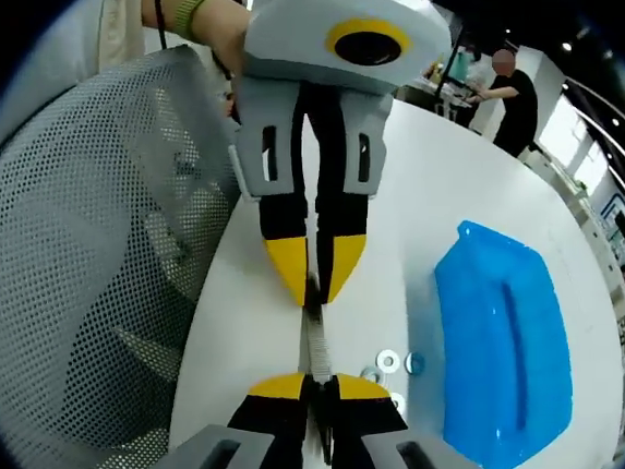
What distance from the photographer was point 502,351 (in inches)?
4.98

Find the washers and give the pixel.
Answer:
(388, 363)

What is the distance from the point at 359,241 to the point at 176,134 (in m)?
0.161

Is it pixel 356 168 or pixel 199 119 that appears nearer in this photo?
pixel 356 168

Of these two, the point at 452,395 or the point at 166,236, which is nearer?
the point at 452,395

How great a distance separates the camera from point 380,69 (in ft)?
0.240

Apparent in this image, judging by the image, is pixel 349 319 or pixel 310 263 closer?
pixel 349 319

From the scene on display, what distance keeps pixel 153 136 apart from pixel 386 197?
0.220m

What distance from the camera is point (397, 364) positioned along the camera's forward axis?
0.401 feet

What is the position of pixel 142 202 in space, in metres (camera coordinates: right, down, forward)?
(-0.115, -0.026, 0.124)

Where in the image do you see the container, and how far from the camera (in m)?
(507, 343), 0.131 m

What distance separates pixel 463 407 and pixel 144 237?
9.11 inches

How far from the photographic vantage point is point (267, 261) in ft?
0.528

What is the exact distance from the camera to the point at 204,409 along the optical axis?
91 mm

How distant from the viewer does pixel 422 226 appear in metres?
0.210

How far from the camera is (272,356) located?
0.390 ft

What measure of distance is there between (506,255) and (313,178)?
0.666ft

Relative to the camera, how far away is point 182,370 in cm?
10.3

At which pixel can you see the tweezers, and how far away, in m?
[315,349], 0.119 m

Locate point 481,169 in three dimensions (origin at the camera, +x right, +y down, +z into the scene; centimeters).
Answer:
(34.1, -14.6, 36.7)

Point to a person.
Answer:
(512,86)
